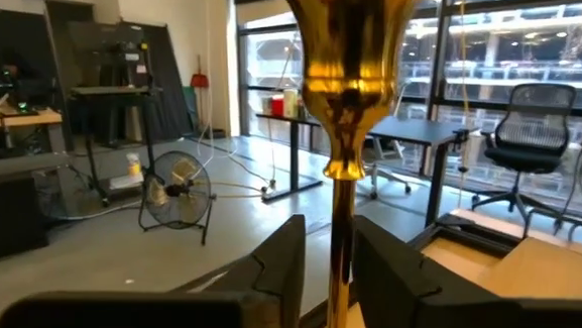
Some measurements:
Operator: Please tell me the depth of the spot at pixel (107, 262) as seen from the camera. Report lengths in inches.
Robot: 79.7 in
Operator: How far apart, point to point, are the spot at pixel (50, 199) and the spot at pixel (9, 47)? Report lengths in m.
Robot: 1.629 m
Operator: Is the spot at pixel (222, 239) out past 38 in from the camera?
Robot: Yes
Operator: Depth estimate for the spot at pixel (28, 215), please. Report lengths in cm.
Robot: 211.7 cm
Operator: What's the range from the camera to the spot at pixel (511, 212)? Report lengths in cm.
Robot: 269.5 cm
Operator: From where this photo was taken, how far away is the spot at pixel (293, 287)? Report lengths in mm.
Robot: 69 mm
